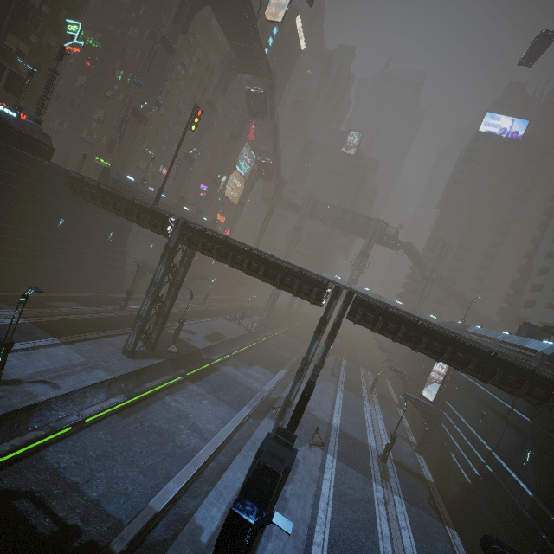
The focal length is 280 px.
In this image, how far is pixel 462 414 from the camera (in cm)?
2409

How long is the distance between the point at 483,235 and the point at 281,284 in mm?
71638

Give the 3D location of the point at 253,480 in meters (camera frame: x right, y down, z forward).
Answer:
(-0.90, 7.68, 10.44)

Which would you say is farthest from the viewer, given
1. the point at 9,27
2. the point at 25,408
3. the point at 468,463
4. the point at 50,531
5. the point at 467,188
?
the point at 467,188

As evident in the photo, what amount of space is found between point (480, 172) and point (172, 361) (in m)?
82.9

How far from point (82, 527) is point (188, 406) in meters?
10.4

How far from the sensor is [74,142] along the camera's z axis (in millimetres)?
38344

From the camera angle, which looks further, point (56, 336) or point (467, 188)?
point (467, 188)

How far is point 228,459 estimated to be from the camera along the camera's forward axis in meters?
17.3

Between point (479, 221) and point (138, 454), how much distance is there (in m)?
83.0

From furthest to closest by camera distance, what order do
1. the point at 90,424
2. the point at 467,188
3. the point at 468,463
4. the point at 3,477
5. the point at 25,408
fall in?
the point at 467,188, the point at 468,463, the point at 90,424, the point at 25,408, the point at 3,477

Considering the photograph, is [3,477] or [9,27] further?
[9,27]

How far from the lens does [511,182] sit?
68.1 m

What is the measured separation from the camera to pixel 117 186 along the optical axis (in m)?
30.5

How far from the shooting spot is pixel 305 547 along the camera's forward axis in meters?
13.0

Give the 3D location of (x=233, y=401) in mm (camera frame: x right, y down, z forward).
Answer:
(-3918, 11134, 24828)

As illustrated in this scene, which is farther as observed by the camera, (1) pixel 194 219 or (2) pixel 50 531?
(1) pixel 194 219

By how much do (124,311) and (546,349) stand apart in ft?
124

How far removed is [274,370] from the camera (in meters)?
36.5

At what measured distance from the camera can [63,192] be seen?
25391 millimetres

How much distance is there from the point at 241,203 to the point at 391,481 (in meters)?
56.9

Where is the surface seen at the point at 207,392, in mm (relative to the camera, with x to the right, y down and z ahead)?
(-6144, 10189, 24422)

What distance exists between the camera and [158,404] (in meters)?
20.2
